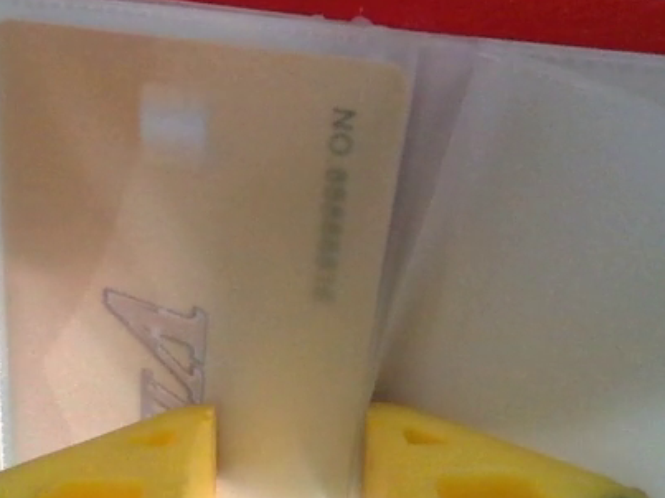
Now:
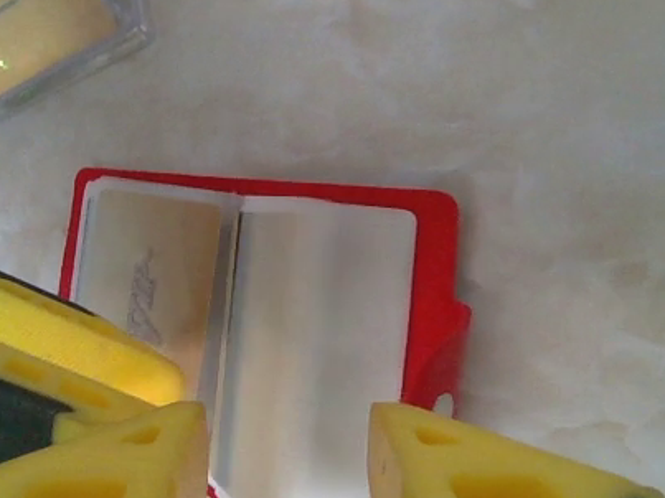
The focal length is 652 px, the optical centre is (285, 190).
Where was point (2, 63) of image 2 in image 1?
out of view
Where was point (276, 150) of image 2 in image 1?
out of view
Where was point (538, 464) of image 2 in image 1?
on the gripper
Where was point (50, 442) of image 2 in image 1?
on the gripper
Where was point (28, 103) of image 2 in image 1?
out of view
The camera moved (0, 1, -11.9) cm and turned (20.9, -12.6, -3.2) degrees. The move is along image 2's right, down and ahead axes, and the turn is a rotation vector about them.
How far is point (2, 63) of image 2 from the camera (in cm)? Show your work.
Match in image 1: out of view, so can't triangulate
Depth ≈ 27.6 cm
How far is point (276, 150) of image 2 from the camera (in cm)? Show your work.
Match in image 1: out of view, so can't triangulate
Depth ≈ 22.0 cm
